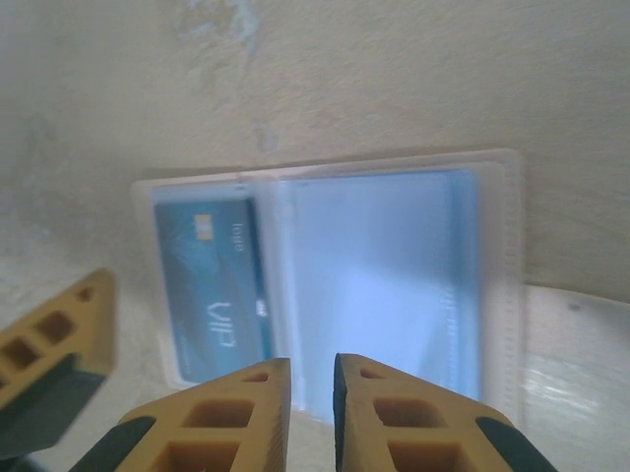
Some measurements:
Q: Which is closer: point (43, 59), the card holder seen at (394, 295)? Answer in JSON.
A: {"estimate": "card holder seen at (394, 295)"}
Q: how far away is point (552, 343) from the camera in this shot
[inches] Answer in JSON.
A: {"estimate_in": 4.7}
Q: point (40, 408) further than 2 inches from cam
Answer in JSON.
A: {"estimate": true}
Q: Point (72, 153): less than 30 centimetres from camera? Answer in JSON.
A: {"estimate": true}
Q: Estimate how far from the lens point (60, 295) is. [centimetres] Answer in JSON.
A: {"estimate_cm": 13.4}
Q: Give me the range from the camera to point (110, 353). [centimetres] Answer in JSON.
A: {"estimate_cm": 14.3}
